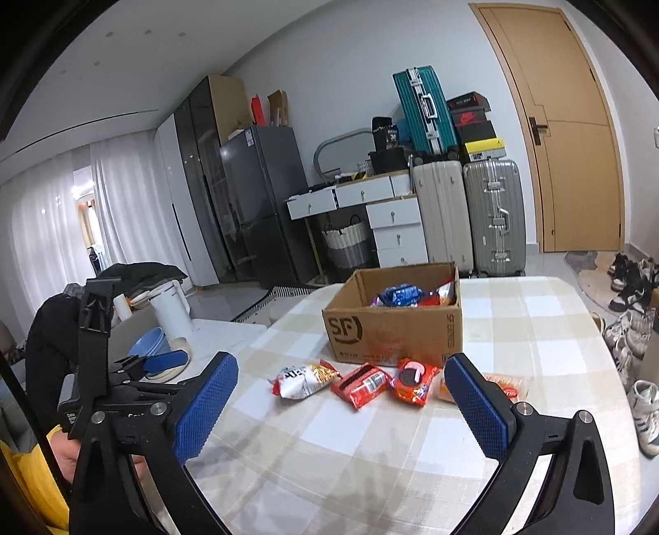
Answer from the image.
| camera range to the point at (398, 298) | 37.0cm. |
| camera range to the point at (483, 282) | 48.6cm. |
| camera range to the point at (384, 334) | 32.5cm. |
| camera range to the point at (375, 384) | 29.8cm. |
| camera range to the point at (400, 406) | 27.5cm. |
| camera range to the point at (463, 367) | 8.9cm. |
